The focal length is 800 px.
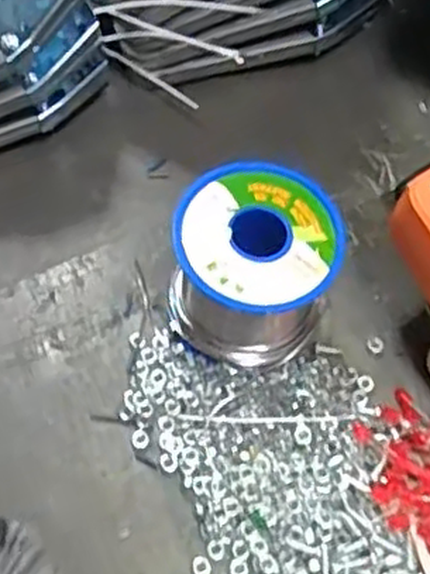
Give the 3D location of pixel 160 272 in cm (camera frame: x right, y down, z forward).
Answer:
(-2.5, -0.7, 36.9)

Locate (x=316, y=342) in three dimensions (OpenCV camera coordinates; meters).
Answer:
(0.045, 0.024, 0.351)

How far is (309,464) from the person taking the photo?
0.32 m

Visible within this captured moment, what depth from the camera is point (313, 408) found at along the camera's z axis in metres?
0.33

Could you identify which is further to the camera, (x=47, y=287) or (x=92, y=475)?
(x=47, y=287)

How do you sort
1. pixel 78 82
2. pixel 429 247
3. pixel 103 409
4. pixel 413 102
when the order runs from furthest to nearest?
pixel 413 102 > pixel 78 82 > pixel 103 409 > pixel 429 247

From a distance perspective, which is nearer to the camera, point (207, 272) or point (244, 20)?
point (207, 272)

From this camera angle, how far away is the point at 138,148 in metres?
0.40

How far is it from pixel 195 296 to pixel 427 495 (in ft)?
0.40

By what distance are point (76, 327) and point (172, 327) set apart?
0.138ft

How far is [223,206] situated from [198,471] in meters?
0.10

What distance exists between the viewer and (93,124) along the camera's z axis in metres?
0.41

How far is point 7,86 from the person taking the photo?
35.0 cm

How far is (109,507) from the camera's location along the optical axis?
12.39 inches

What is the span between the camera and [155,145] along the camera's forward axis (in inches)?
15.89

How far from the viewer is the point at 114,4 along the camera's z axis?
0.36 meters

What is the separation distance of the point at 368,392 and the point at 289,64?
0.627 feet

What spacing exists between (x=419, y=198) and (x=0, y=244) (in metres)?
0.19

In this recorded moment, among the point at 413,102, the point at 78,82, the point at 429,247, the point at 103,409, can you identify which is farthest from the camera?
the point at 413,102

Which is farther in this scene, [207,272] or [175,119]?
[175,119]

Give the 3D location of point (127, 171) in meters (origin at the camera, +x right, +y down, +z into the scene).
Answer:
(-0.043, -0.057, 0.392)

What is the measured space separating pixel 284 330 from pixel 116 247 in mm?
92

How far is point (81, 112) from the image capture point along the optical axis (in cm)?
40.4
